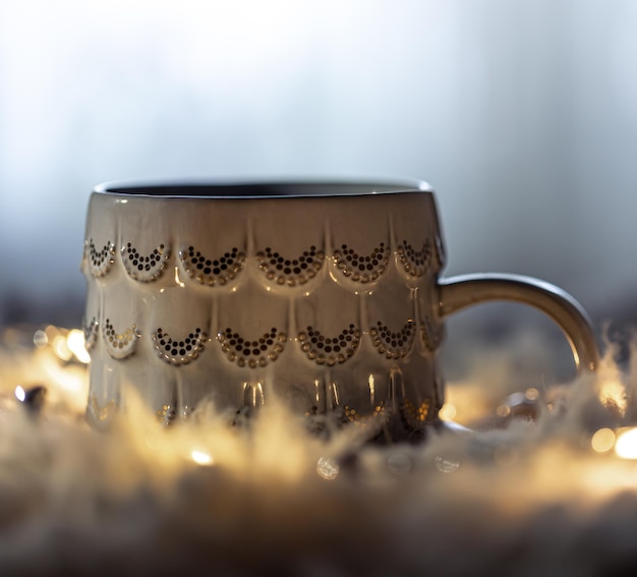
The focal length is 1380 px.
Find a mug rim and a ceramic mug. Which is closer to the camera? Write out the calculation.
Mug rim: at (261, 187), depth ~ 40.0 cm
Ceramic mug: at (281, 298), depth ~ 32.0 cm
Depths: 32.0 < 40.0
Closer to the camera: ceramic mug
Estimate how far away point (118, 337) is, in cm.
33.4
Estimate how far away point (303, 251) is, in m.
0.321
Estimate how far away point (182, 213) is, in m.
0.322
